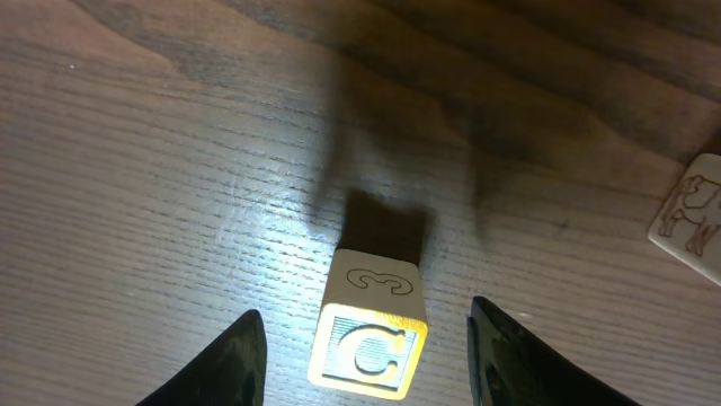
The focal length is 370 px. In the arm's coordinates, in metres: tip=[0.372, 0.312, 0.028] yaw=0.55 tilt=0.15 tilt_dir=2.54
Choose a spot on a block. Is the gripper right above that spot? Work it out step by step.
Block: at (372, 332)
Where the gripper would land: (357, 324)
Error right in the image ~ 0.004 m
Error up in the image ~ -0.001 m
Image right, in the arm's axes = (cos(yaw), sin(yaw)) = (cos(0.55), sin(0.55)) = (0.853, 0.523)
Image up, in the arm's axes = (-sin(yaw), cos(yaw)) = (-0.523, 0.853)
Move = error right * image right + error up * image up = 0.004 * (0.853, 0.523) + (-0.001) * (-0.523, 0.853) = (0.004, 0.001) m
Target = tip + move = (0.372, 0.312) + (0.004, 0.001) = (0.376, 0.313) m
Distance to move = sqrt(0.004**2 + 0.001**2) = 0.004 m
Lined up (within 0.02 m)? 0.004 < 0.02, so yes
